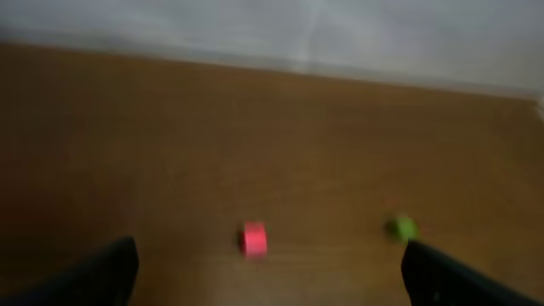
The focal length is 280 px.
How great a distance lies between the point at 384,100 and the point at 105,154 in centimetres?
57.6

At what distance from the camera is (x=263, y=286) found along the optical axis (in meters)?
0.330

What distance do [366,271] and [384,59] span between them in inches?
18.67

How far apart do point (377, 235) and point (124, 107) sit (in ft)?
1.468

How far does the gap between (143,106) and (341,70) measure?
0.434 metres

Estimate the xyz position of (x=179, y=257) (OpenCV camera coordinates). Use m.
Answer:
(-0.104, 0.124, 0.330)

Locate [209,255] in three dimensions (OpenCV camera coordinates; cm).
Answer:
(-7.0, 12.5, 33.9)

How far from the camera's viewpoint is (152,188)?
376 millimetres

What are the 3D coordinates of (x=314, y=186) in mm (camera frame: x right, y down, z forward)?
(77, 53, 441)

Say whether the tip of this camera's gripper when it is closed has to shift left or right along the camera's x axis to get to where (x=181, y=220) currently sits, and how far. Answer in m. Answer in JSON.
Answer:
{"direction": "left", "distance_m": 0.110}

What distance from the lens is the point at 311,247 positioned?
1.234 feet

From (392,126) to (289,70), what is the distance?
0.830 feet

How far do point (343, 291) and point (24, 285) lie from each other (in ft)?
1.161

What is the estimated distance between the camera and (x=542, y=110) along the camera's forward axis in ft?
2.646

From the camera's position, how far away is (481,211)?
49.3cm

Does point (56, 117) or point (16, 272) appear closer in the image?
point (16, 272)

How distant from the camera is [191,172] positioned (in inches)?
15.93

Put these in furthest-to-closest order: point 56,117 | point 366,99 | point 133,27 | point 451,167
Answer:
point 366,99 > point 451,167 > point 133,27 > point 56,117

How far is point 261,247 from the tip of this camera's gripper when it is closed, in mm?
268

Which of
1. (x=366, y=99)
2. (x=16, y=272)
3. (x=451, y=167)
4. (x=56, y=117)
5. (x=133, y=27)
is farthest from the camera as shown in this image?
(x=366, y=99)

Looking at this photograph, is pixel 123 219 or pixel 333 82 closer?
pixel 123 219

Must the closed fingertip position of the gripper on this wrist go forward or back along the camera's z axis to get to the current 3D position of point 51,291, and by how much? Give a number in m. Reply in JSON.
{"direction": "back", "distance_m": 0.032}

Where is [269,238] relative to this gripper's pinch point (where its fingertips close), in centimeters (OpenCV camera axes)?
(0.4, 7.8, 27.4)

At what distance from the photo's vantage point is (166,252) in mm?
330

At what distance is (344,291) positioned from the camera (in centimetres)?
34.5

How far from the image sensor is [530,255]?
45.4 centimetres

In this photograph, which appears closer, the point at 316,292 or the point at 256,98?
the point at 316,292
